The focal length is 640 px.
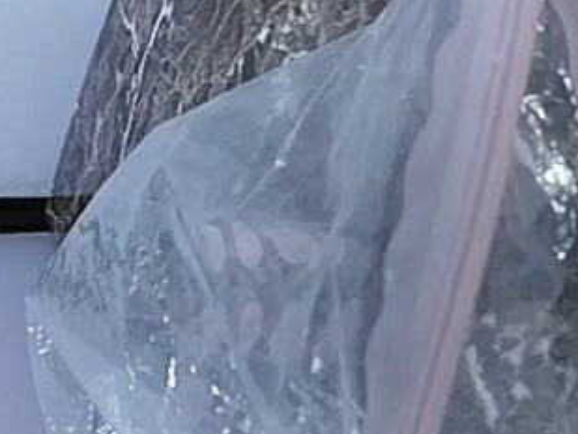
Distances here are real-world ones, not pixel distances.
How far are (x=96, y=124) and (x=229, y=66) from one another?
0.737 ft

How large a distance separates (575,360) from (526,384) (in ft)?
0.058

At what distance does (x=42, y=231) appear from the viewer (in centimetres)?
70.0

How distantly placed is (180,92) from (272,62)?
0.099 metres

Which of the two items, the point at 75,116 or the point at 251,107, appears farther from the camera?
the point at 75,116

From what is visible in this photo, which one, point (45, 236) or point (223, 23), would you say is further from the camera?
point (45, 236)

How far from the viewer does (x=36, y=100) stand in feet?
1.885

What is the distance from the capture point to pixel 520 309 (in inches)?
6.51

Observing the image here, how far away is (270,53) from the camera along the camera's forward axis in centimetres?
28.2

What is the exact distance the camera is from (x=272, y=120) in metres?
0.258

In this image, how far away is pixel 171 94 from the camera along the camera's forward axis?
372mm

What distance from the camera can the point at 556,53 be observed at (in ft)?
0.492

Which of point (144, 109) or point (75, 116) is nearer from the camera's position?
point (144, 109)

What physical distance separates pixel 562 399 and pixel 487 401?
0.96 inches

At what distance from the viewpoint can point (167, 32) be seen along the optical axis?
0.379 meters

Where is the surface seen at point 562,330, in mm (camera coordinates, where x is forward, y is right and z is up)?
(157, 72, -30)

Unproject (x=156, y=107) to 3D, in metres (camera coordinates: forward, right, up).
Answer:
(0.391, -0.083, 0.068)
